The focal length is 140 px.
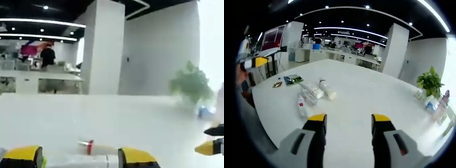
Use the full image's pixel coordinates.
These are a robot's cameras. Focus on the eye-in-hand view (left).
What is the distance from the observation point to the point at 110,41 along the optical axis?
290.8cm

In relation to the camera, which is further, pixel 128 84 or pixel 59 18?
pixel 59 18

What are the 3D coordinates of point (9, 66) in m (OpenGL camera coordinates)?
(-3.023, 0.516, -3.468)

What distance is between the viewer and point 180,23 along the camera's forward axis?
7.695 feet

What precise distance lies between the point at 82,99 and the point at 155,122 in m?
0.550

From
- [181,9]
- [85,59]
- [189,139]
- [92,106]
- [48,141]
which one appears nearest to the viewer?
[48,141]

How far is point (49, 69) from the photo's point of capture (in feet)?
10.829

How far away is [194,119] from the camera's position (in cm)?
81.2

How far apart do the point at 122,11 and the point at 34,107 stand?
290.3cm

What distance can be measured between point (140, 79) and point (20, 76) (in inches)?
100.08

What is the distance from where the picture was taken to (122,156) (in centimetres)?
9.7

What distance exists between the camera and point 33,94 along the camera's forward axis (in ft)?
3.193

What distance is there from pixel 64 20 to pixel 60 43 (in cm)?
88.4

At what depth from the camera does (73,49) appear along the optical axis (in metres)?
5.000

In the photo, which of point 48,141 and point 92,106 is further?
point 92,106

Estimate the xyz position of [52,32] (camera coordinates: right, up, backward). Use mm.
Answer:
(-2223, 1977, -4911)

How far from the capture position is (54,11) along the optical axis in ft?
12.282
